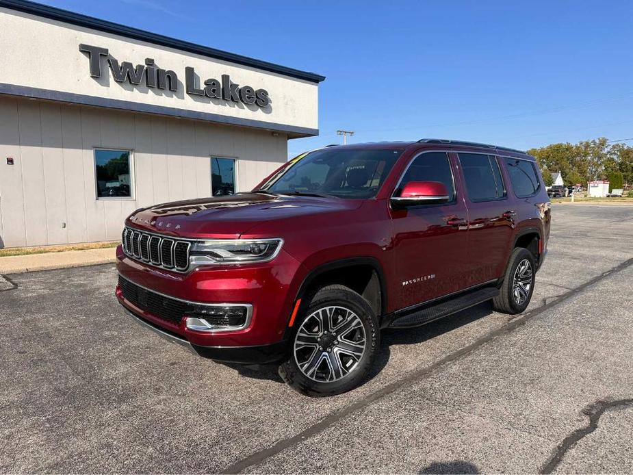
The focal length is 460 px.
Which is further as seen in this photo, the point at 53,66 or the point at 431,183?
the point at 53,66

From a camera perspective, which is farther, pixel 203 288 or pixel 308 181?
pixel 308 181

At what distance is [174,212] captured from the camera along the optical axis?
11.5 feet

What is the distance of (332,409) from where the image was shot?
323cm

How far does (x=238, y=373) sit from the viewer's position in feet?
12.5

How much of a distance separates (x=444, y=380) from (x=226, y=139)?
12.2m

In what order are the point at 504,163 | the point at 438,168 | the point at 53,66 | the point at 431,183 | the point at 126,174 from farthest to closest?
the point at 126,174, the point at 53,66, the point at 504,163, the point at 438,168, the point at 431,183

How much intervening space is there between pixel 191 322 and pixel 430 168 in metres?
2.64

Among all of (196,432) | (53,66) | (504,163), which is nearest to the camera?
(196,432)

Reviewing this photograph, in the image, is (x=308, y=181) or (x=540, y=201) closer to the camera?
(x=308, y=181)

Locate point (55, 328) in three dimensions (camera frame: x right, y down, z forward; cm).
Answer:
(-288, 100, 507)

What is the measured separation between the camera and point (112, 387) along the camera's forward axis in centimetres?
358

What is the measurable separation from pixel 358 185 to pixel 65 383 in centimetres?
289

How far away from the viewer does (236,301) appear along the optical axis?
2.91 meters

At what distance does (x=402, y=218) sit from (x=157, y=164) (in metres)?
10.7

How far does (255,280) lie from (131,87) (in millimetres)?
10751

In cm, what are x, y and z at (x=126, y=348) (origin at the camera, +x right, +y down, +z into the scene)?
(-184, 107, 446)

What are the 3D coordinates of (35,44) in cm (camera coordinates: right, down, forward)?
(-629, -433, 1029)

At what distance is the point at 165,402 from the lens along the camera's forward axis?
131 inches

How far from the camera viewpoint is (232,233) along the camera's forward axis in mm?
2934

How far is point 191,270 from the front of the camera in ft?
9.85

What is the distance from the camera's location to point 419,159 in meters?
4.25

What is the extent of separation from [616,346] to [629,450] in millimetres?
2122
